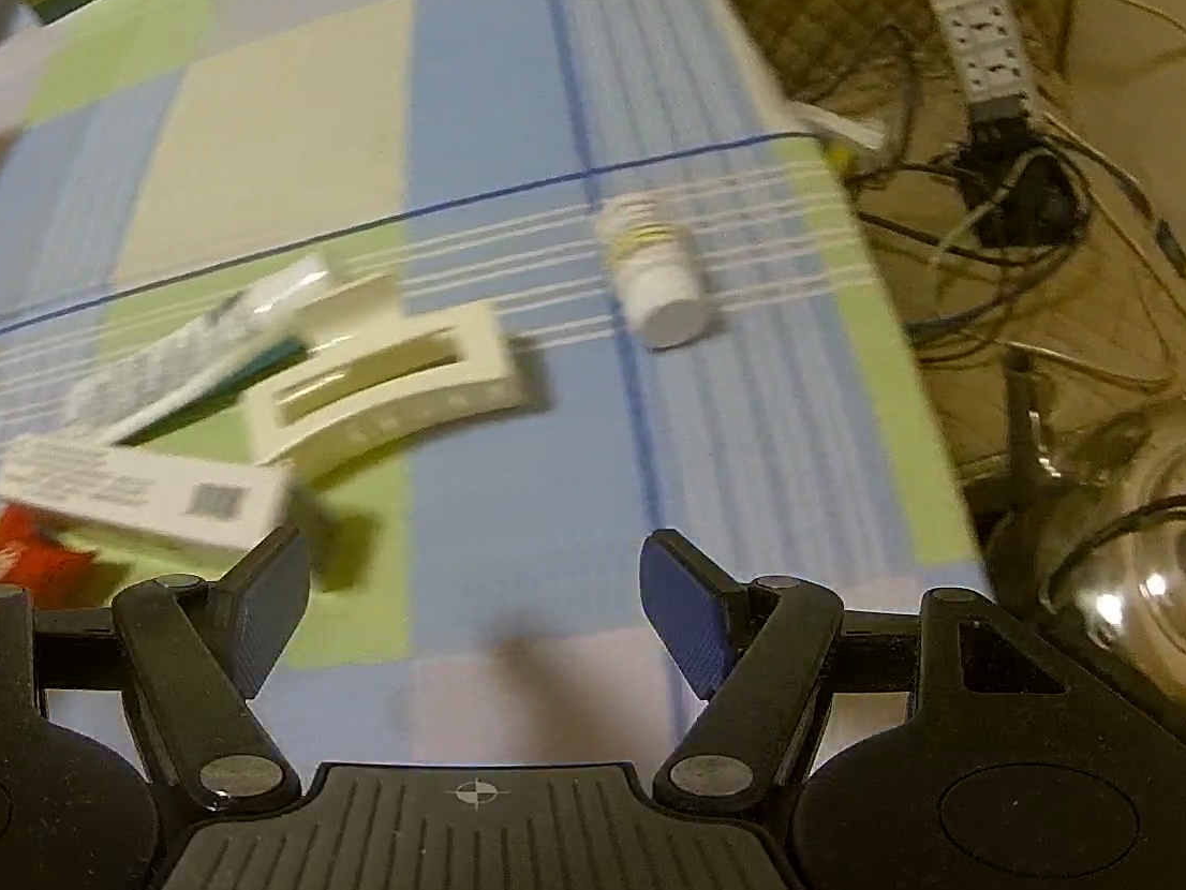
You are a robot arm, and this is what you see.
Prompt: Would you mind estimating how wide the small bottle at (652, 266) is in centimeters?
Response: Approx. 2.6 centimeters.

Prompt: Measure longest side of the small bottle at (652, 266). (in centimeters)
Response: Approx. 5.1 centimeters.

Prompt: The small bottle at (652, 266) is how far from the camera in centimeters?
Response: Approx. 23.7 centimeters.

